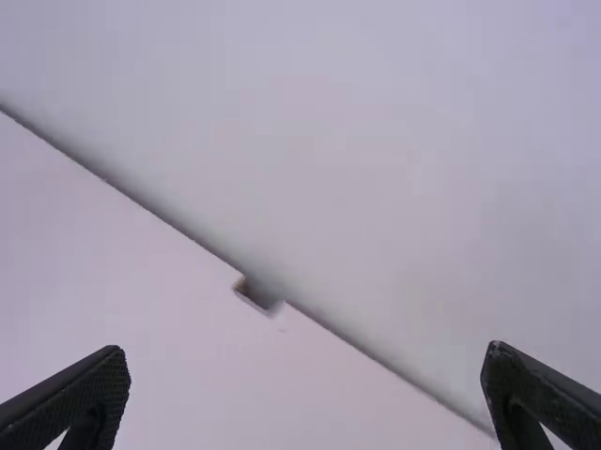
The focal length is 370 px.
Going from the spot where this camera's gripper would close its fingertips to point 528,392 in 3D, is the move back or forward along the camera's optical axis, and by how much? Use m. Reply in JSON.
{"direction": "back", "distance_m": 0.019}

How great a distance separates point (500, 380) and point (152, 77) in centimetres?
43.6

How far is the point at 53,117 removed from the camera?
0.592 meters

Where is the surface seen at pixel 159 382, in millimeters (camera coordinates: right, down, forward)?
(-151, 163, 387)

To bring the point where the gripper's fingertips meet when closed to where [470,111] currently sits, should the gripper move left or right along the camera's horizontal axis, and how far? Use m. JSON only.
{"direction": "right", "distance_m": 0.111}

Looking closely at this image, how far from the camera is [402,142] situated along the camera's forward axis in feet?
0.931

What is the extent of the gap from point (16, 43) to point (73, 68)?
127mm

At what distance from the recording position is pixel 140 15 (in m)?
0.365

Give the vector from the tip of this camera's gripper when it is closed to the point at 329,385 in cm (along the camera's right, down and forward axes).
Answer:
(3.0, 14.3, 32.2)

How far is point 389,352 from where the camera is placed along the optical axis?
447 millimetres

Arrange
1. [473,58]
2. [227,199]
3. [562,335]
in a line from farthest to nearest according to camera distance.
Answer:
[227,199]
[562,335]
[473,58]

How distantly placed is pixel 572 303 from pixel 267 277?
0.339m

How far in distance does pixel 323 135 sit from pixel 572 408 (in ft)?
0.930

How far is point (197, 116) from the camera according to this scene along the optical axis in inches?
15.77

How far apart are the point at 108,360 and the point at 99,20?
1.471ft

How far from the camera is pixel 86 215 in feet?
1.696

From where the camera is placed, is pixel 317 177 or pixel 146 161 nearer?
pixel 317 177

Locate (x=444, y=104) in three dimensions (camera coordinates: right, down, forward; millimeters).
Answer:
(97, -85, 249)

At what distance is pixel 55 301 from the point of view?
16.76 inches

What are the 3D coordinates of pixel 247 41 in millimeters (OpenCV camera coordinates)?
(-46, -159, 310)

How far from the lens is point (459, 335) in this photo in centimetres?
36.6

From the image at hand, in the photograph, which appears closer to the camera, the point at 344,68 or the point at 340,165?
the point at 344,68

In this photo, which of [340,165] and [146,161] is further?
[146,161]

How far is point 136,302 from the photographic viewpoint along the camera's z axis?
17.46 inches

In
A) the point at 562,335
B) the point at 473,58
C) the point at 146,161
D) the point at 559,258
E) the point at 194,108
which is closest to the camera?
the point at 473,58

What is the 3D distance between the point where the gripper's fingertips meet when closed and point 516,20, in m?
0.219

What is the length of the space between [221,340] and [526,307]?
31.5 centimetres
